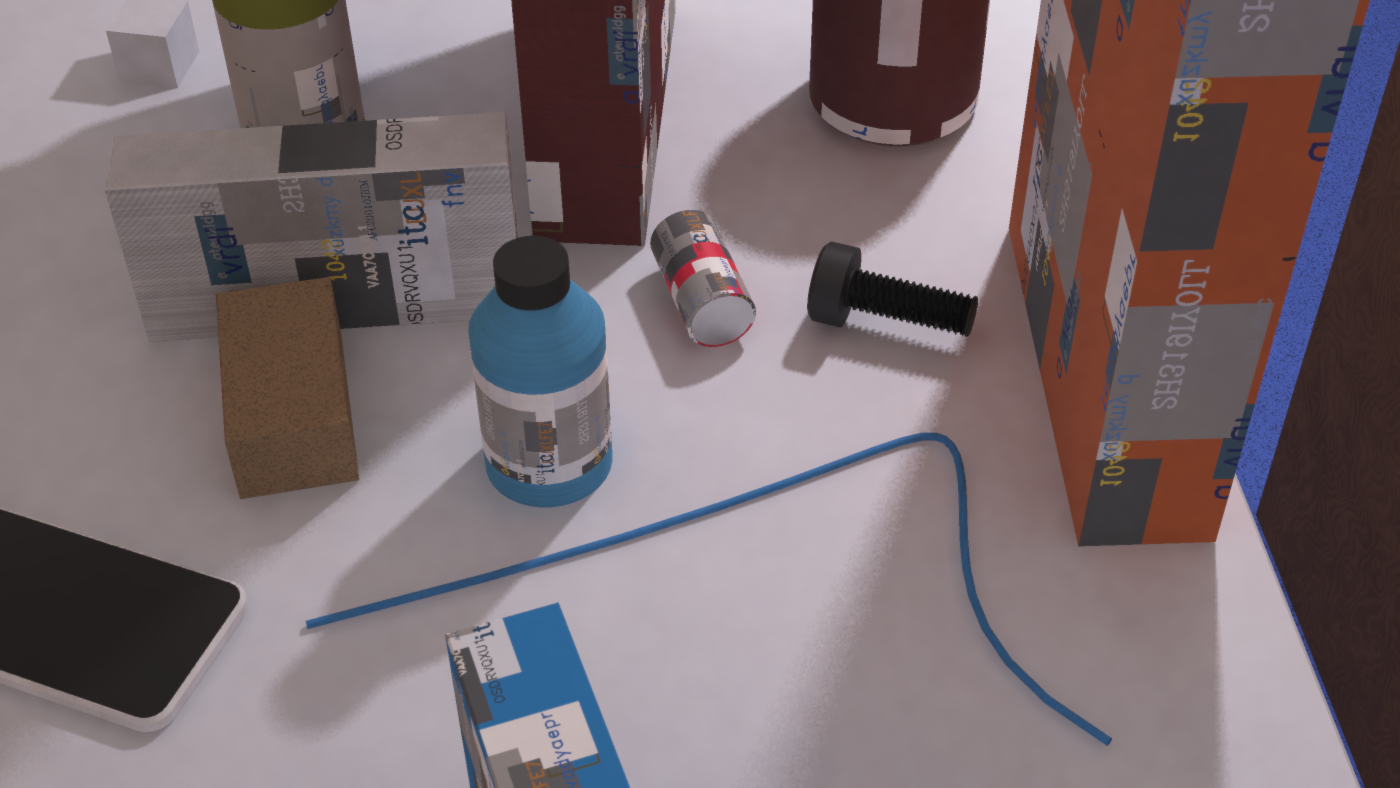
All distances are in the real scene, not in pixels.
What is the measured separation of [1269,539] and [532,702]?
114.4 centimetres

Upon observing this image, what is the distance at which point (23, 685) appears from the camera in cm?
77.3

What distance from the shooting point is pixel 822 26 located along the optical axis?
3.222ft

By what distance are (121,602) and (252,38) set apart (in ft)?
0.88

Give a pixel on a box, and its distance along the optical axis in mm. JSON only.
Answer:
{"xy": [315, 217], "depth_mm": 870}

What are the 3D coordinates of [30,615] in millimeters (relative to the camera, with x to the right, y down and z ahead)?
(-270, 89, 794)

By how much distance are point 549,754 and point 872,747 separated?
0.741ft

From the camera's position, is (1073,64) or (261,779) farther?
(1073,64)

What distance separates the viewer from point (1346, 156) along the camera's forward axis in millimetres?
1947

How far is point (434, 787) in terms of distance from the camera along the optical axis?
2.449 ft

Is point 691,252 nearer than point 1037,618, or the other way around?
point 1037,618

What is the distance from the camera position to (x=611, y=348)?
91.0cm

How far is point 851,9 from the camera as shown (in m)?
0.96

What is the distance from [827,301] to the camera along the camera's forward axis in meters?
0.90

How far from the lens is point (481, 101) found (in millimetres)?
1040

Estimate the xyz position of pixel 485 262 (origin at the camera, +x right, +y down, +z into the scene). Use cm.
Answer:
(-9.8, -6.0, 89.8)

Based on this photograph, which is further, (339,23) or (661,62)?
(661,62)

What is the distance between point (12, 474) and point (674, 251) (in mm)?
310
